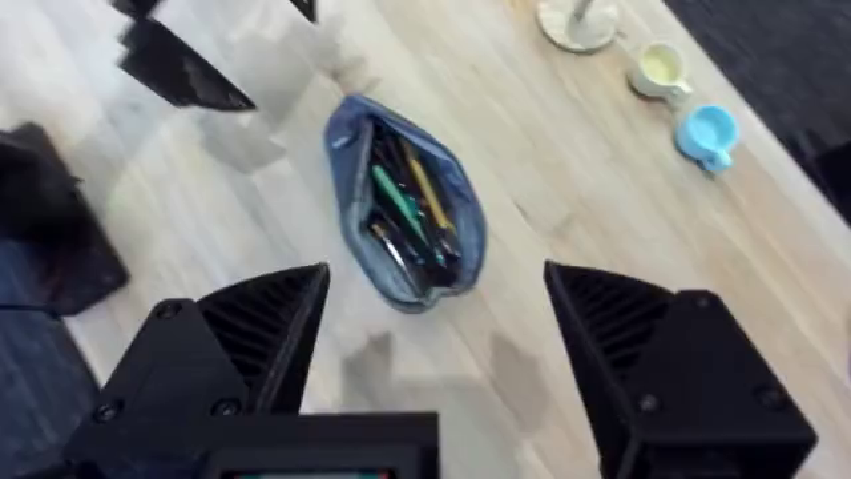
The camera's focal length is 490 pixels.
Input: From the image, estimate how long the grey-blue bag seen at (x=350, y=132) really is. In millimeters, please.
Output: Approximately 218 millimeters.
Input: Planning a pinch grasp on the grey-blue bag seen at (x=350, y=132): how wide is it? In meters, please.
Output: Approximately 0.119 meters.
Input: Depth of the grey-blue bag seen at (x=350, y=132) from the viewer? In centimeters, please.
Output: Approximately 46.8 centimeters.
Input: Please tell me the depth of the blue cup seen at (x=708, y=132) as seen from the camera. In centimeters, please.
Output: Approximately 55.1 centimeters.
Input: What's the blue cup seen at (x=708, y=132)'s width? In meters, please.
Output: Approximately 0.056 meters.
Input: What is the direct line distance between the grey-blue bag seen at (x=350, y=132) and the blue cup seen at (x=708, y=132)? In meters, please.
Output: Approximately 0.401 meters.
